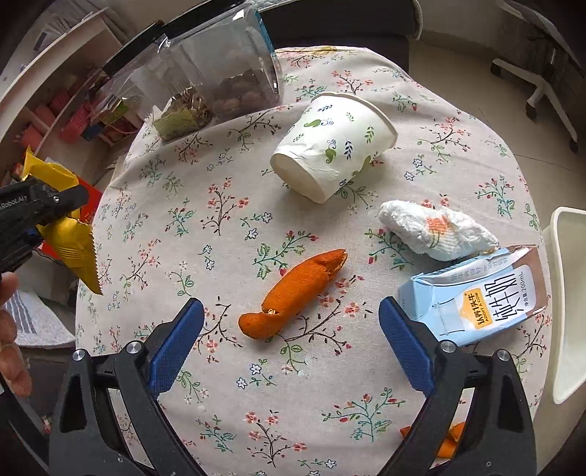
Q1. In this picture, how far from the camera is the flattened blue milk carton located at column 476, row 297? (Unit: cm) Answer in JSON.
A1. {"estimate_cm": 10.4}

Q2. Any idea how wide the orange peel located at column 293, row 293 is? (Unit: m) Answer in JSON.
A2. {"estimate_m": 0.024}

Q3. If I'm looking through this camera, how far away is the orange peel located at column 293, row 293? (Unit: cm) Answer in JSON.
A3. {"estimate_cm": 13.9}

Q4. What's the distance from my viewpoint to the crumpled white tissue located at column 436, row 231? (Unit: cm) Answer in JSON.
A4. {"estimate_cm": 12.5}

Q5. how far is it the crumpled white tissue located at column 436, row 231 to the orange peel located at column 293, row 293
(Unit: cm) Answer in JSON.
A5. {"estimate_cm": 10.1}

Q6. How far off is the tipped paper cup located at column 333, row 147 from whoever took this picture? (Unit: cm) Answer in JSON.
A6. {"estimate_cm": 13.9}

